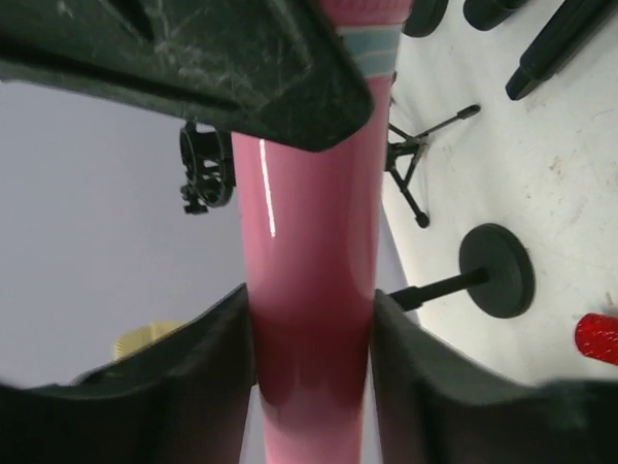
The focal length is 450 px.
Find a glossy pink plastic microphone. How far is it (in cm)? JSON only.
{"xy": [307, 191], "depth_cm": 9.1}
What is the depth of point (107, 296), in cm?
60.2
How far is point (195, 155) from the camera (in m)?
0.386
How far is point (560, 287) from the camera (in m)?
0.433
